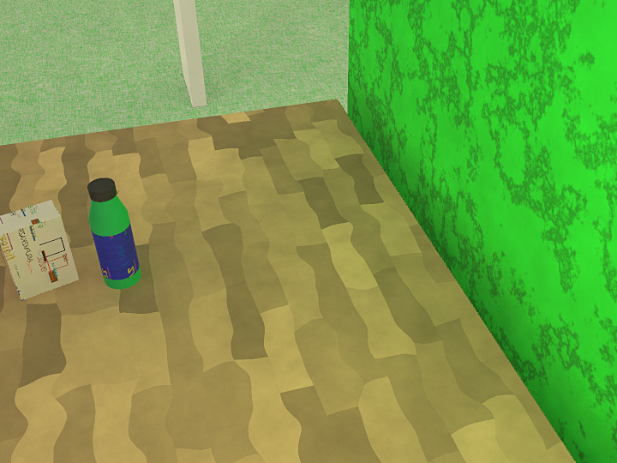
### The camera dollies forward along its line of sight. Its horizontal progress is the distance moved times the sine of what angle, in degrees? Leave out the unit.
52

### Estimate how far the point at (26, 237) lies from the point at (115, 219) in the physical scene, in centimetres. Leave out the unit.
10.3

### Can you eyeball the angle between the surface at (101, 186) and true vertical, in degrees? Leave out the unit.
90

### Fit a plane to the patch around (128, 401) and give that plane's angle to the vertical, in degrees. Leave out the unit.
90

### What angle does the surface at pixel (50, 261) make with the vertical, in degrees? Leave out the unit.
0

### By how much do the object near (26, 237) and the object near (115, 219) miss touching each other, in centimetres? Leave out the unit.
3.1

